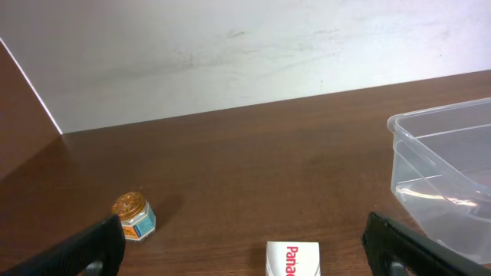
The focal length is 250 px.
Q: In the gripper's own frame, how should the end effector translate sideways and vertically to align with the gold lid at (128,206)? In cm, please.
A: 13.9 to the left / 12.9 down
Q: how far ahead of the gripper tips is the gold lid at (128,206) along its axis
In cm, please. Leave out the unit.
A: 15.6
